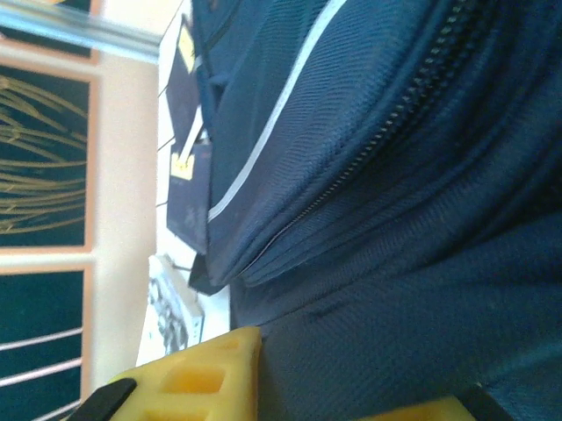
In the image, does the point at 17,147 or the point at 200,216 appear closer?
the point at 200,216

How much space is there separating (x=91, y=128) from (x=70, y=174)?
96 mm

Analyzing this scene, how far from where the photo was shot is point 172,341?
48.1cm

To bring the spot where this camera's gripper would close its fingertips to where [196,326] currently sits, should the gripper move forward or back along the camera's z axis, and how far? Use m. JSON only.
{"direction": "forward", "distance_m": 0.325}

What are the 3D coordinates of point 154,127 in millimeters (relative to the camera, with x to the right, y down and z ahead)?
(-252, -173, 692)

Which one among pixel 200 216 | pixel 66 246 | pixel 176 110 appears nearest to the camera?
pixel 200 216

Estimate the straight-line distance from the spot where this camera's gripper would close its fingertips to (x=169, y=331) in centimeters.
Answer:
44.6

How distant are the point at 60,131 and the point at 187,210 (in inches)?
13.75

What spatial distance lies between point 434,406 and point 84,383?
2.371 ft

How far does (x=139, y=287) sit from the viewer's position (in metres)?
0.662

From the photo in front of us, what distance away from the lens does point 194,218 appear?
425 millimetres

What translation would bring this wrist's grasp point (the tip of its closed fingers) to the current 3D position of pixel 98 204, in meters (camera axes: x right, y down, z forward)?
(-0.339, -0.052, 0.545)

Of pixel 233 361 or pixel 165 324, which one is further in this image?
pixel 165 324

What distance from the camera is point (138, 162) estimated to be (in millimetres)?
679

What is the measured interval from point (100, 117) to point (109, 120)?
16mm

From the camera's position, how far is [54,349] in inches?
23.22

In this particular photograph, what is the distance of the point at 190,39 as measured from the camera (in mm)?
454

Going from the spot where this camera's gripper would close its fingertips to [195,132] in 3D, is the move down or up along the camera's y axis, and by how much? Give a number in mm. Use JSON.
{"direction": "up", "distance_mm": 135}

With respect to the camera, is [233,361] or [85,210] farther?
[85,210]

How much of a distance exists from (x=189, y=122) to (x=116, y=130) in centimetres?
29.9

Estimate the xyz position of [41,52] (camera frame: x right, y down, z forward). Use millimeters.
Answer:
(-422, -286, 606)

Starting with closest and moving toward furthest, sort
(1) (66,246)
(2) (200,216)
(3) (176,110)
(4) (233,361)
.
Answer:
(4) (233,361)
(2) (200,216)
(3) (176,110)
(1) (66,246)

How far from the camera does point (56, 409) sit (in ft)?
1.932

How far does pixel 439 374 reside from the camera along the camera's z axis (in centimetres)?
6.2

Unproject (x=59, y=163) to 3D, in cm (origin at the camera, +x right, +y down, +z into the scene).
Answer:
(-39.3, -9.0, 61.1)

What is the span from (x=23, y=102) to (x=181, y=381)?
0.704 metres

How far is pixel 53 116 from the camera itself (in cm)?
61.0
